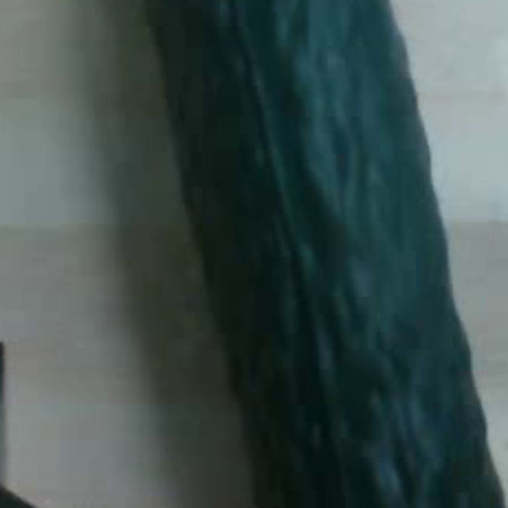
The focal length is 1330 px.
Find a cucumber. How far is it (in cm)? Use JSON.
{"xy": [284, 69], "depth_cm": 19.7}
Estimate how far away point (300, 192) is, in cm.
19.4
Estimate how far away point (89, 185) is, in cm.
23.2
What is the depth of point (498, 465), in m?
0.219
